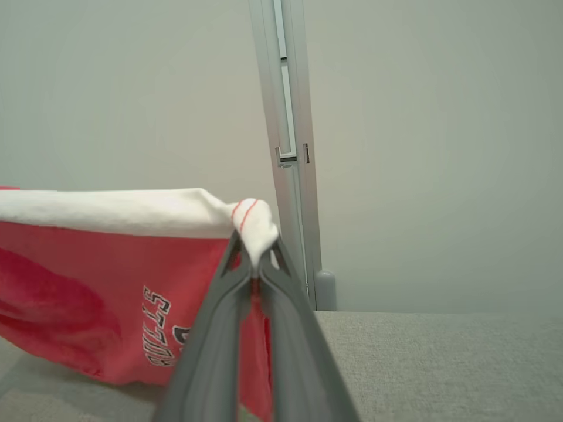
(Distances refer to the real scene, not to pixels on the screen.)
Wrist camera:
1. Next, the distance between the spot at (x=74, y=57) and the spot at (x=551, y=238). Round it. Write numbers in words.
thirty-five inches
2. camera to the metal post at (x=283, y=142) distance pls
Round it. Write numbers in words.
twenty inches
3. please estimate depth for the spot at (x=103, y=158)
Round it. Write numbers in words.
twenty-two inches
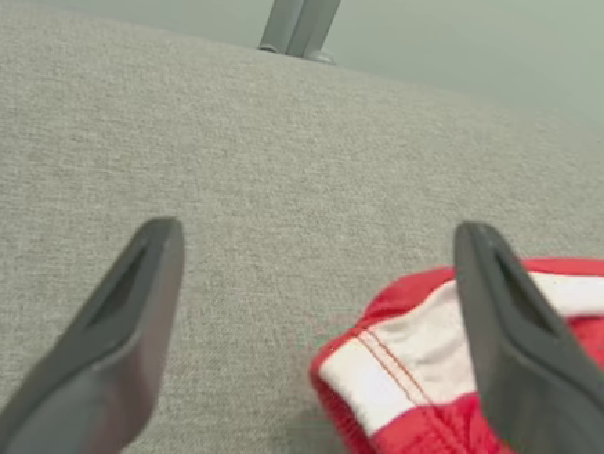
4. Next, the distance between the spot at (x=534, y=136) and the spot at (x=319, y=371). Round it. Write numbers in words.
twelve inches
5. camera to the spot at (x=491, y=381) distance pls
Round it. Write numbers in words.
three inches
6. please estimate depth for the spot at (x=314, y=154)
Round it. Write numbers in words.
twelve inches
